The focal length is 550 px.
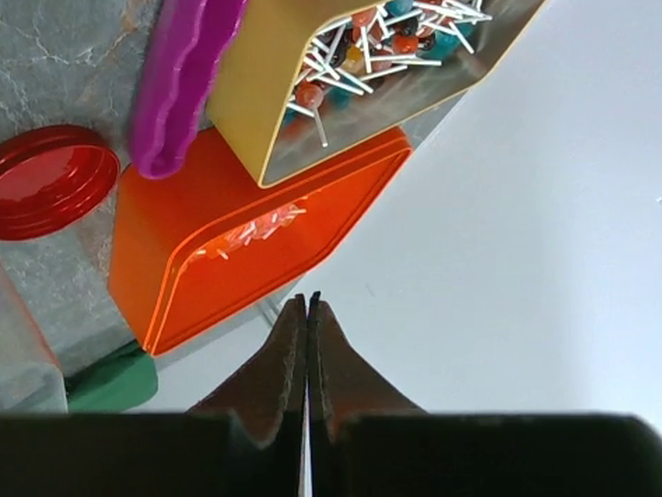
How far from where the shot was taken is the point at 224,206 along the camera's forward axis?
0.275m

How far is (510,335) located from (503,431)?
65.3 cm

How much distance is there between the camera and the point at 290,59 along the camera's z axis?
0.202 meters

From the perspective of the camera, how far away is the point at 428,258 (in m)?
0.688

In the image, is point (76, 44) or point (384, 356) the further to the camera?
point (384, 356)

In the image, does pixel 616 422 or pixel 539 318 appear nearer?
pixel 616 422

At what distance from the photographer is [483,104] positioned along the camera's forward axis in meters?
0.564

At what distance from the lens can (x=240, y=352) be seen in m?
0.880

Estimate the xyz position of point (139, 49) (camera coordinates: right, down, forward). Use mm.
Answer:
(-77, -80, 214)

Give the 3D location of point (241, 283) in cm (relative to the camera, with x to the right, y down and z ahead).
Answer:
(-7.6, 2.9, 46.3)

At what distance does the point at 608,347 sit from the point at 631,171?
0.624 ft

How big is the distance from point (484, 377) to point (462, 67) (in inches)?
17.73

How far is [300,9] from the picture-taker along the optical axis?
7.39 inches

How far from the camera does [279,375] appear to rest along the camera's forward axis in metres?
0.090

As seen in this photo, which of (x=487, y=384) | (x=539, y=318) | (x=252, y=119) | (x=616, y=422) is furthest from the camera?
(x=487, y=384)

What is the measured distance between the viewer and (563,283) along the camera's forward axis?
581 millimetres

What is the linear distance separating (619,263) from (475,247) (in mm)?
153

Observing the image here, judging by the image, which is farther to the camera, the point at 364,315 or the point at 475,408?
the point at 364,315

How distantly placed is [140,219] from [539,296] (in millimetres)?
464

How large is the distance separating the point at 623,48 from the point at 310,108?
12.77 inches

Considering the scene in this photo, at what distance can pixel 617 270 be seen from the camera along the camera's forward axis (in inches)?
21.19

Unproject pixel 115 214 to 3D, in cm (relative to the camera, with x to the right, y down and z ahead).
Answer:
(-12.6, -2.0, 31.5)

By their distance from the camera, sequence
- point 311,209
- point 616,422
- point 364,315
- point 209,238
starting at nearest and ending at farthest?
1. point 616,422
2. point 209,238
3. point 311,209
4. point 364,315
